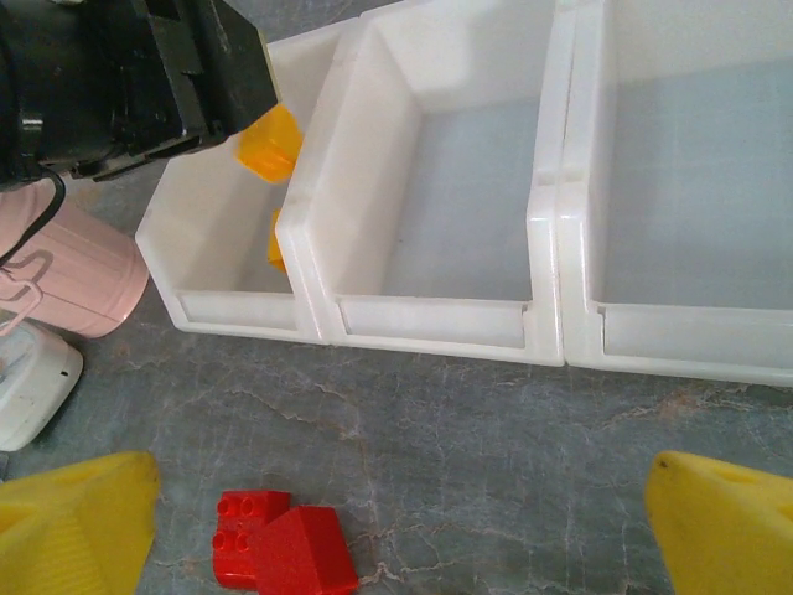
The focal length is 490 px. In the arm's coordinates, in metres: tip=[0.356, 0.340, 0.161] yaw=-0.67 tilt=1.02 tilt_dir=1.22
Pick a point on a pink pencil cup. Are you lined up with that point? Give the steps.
Pink pencil cup: at (78, 278)
Where the gripper would land, going straight down: (550, 515)
Offset right in the image ≈ -0.304 m
Offset up in the image ≈ 0.161 m
Image right, in the arm's axes = (cos(yaw), sin(yaw)) = (cos(-0.67), sin(-0.67)) = (0.784, -0.621)
Image up, in the arm's axes = (-sin(yaw), cos(yaw)) = (0.621, 0.784)
Move = offset right · image right + offset up · image up = -0.304 · (0.784, -0.621) + 0.161 · (0.621, 0.784) = (-0.138, 0.315) m
New position = tip + move = (0.356, 0.340) + (-0.138, 0.315) = (0.218, 0.655) m
Distance to move = √((-0.138)² + 0.315²) = 0.344 m
Lined up (within 0.02 m)? 0.344 ≥ 0.02, so no
